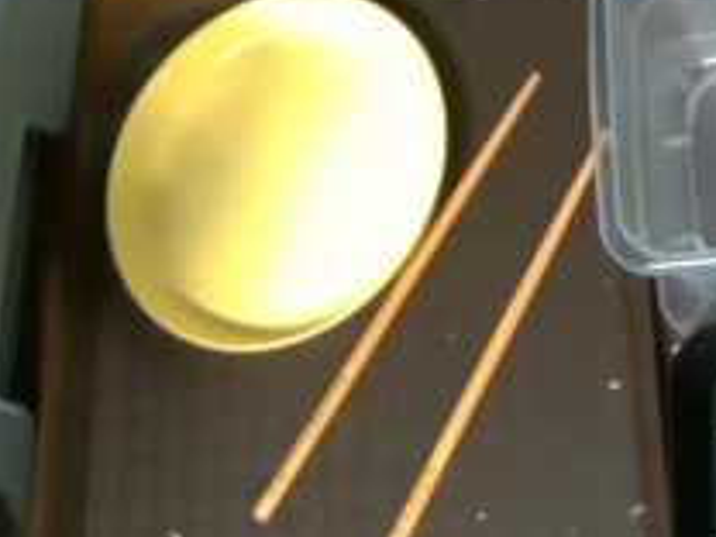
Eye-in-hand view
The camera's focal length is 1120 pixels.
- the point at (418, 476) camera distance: 50.0cm.
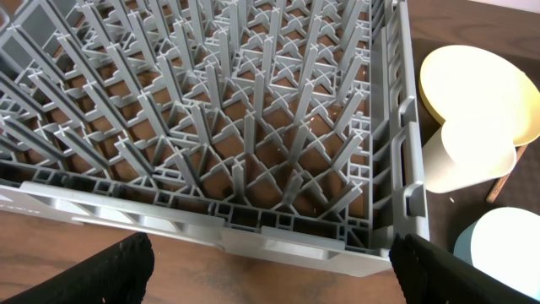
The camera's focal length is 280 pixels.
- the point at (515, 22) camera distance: 51.2cm.
